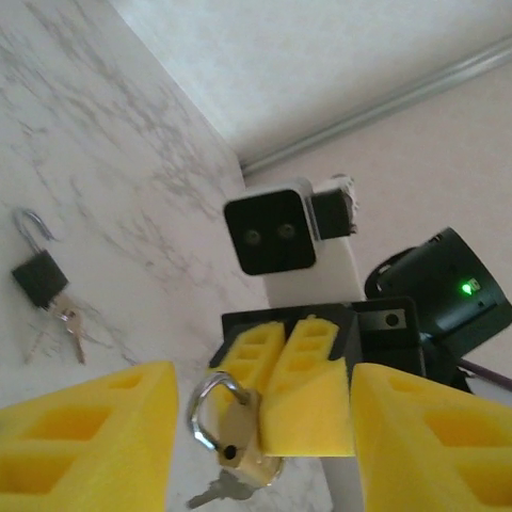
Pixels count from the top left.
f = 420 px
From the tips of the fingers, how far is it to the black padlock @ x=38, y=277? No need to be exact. about 214 millimetres
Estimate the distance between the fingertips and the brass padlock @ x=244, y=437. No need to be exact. about 41 millimetres
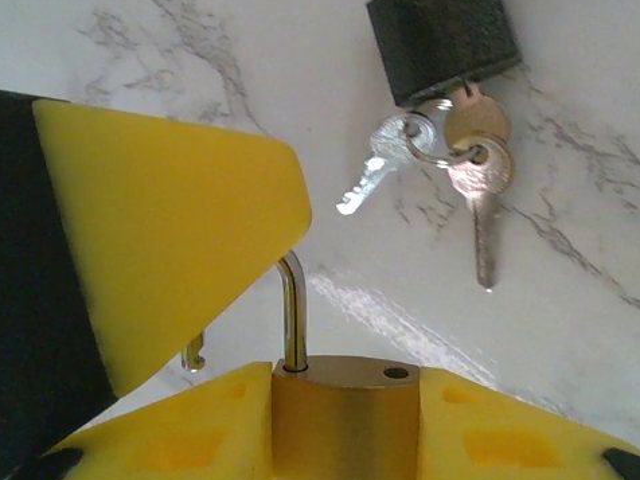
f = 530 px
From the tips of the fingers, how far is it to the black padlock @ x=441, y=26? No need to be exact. about 83 millimetres
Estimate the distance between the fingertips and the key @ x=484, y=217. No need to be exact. about 58 millimetres
